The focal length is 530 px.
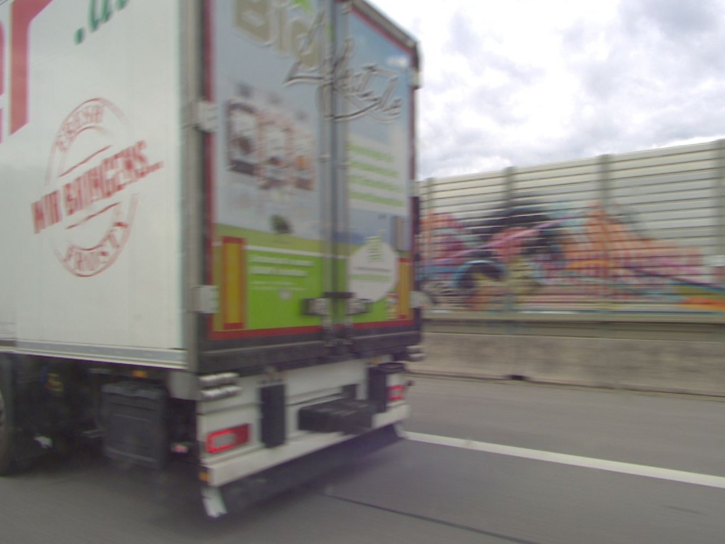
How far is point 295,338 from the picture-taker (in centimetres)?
274

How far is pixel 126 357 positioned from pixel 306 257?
65.4 inches

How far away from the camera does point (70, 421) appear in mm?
3980

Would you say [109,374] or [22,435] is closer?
[109,374]

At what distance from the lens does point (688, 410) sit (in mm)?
7068

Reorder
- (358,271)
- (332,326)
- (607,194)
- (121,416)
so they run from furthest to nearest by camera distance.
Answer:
1. (607,194)
2. (121,416)
3. (358,271)
4. (332,326)

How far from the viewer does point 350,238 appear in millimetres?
2837

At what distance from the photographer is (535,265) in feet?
35.8

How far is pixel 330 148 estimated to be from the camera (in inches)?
117

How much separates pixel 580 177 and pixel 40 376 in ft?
31.6

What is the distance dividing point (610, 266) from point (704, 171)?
226 centimetres

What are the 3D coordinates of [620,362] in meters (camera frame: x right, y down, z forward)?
(4.36, 1.48, 8.55)

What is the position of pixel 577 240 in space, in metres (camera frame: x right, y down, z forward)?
(4.36, -0.60, 10.43)

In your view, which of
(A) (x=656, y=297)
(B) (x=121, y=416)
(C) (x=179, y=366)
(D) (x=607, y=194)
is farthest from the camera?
(D) (x=607, y=194)

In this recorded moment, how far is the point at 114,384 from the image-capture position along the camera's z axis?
4.04 meters

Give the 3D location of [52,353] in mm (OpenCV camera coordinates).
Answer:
(-2271, 580, 4088)

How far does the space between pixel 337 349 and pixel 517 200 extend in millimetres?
9430

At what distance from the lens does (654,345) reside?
8.30 metres

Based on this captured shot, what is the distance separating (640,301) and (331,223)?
8.71 metres

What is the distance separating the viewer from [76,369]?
12.8ft

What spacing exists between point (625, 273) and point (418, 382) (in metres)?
7.70

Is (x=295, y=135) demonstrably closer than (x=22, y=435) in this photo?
Yes

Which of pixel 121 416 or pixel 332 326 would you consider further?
pixel 121 416
